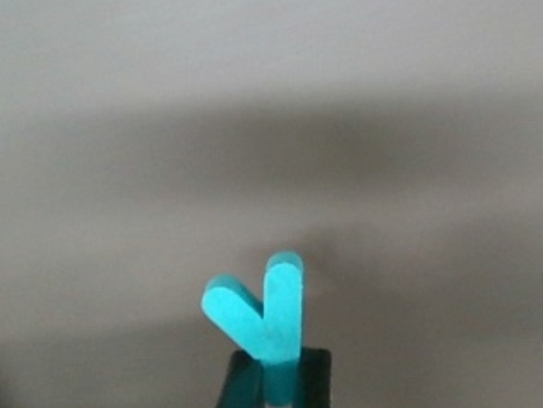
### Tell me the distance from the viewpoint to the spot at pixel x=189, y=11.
7.8 in

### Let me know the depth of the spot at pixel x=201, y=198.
8.3 in

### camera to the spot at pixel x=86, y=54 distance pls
7.9 in

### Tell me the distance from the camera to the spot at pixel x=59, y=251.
8.5 in

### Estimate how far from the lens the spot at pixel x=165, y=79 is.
8.0 in

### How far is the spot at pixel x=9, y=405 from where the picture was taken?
9.0 in

